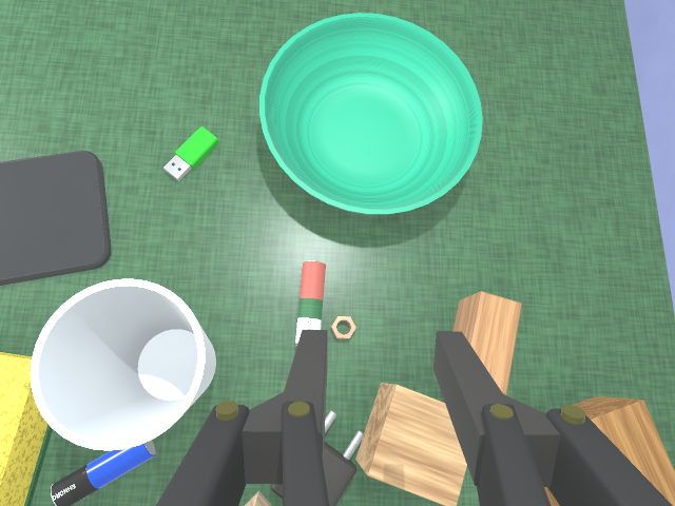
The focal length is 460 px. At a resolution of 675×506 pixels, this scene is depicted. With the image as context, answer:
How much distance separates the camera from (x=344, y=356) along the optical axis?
27.9 cm

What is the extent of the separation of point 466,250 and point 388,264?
0.053 meters

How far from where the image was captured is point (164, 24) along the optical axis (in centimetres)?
32.4

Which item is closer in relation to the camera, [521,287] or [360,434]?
[360,434]

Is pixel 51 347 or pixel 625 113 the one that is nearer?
pixel 51 347

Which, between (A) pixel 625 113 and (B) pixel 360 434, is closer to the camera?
(B) pixel 360 434

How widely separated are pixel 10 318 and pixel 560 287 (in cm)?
33.7

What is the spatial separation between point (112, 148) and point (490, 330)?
25.8 cm

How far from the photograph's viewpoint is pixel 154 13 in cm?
32.5

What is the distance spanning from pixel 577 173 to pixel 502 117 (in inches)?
2.57

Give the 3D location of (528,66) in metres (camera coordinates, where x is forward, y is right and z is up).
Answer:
(0.344, 0.142, 0.138)

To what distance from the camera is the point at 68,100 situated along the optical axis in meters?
0.303

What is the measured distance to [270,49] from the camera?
0.327m

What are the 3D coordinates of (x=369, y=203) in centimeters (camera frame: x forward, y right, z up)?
(28.6, 2.0, 3.0)

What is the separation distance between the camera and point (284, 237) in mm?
294

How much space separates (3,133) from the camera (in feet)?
0.963

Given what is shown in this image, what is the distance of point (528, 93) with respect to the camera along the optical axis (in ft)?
1.109
